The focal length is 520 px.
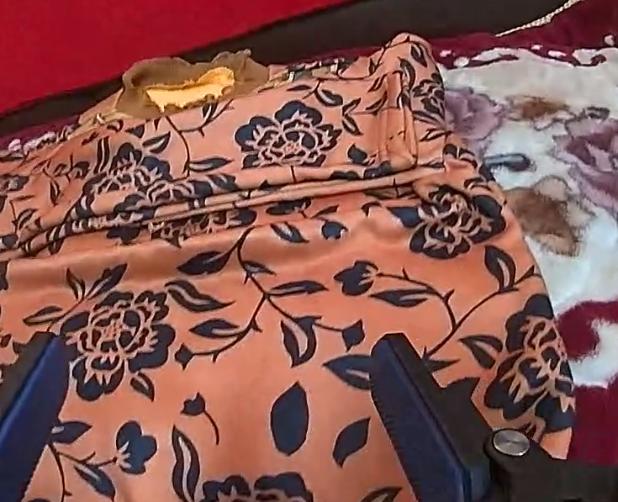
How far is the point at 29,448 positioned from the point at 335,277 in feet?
0.65

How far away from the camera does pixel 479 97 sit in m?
0.39

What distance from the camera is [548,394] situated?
197 millimetres

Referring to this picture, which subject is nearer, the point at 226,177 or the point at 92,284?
the point at 92,284

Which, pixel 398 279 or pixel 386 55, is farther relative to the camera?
pixel 386 55

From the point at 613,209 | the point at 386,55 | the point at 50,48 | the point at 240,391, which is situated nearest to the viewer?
the point at 240,391

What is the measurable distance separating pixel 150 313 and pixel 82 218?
4.15 inches

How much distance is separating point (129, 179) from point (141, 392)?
0.17 m

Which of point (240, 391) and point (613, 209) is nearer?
point (240, 391)

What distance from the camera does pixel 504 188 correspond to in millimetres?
310

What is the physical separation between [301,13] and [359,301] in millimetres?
389

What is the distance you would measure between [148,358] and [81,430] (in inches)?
2.07

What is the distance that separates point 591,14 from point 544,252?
0.36 m

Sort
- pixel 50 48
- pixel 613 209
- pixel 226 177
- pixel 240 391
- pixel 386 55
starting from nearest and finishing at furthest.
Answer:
pixel 240 391 → pixel 613 209 → pixel 226 177 → pixel 386 55 → pixel 50 48

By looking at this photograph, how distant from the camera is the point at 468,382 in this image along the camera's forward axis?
21.6 centimetres

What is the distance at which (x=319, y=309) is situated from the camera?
0.26 m

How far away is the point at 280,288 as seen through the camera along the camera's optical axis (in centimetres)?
27.1

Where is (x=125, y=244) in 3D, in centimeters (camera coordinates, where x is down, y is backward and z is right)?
(-0.3, -31.4, -11.5)

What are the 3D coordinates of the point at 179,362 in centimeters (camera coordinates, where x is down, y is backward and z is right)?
(5.8, -25.6, -6.4)

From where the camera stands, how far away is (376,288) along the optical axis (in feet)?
0.85

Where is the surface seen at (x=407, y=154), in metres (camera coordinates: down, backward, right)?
(-0.059, -0.320, 0.063)

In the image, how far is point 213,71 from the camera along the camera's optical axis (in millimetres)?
479

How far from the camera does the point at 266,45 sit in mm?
537
